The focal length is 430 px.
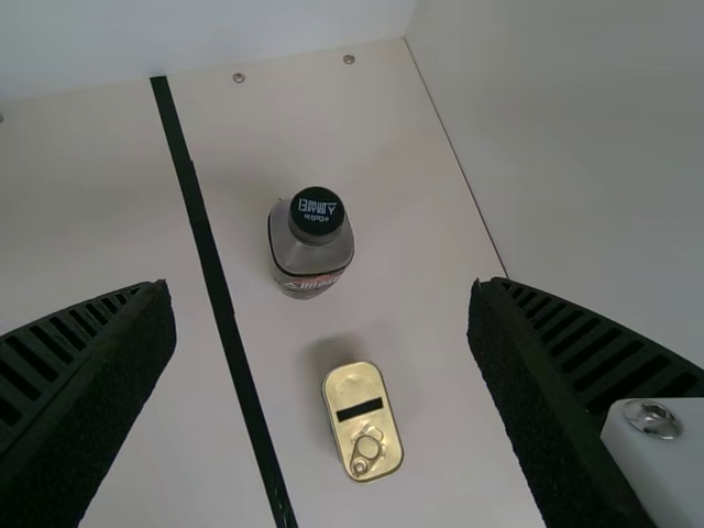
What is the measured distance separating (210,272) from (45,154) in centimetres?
21.4

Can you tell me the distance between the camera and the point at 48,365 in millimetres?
78

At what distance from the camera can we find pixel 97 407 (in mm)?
78

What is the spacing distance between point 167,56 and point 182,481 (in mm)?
436

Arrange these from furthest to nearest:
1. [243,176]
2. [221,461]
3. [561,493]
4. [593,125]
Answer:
[243,176] → [221,461] → [593,125] → [561,493]

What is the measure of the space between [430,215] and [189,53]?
32.6 cm

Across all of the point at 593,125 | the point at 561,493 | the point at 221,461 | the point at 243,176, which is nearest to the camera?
the point at 561,493

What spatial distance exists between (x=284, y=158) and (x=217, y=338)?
21.1 centimetres

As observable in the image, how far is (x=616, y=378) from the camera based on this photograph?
0.239 feet

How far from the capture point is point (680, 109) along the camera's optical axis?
0.921 ft

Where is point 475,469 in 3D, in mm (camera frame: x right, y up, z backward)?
(124, -208, -434)

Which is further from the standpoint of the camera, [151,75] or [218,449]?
[151,75]

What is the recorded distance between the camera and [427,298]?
1.559 ft

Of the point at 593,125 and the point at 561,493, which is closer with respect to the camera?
the point at 561,493

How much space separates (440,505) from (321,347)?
193 millimetres

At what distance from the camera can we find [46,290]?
16.16 inches

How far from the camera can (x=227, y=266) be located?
44.7 centimetres

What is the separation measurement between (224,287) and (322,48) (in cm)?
32.5

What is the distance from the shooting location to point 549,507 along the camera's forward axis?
0.232ft

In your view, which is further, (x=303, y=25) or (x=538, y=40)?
(x=303, y=25)

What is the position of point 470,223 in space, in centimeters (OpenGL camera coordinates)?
(13.9, 4.7, -51.0)

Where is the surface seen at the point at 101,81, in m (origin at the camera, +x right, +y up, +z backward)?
(-0.278, 0.201, -0.473)

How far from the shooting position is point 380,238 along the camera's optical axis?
1.591 ft
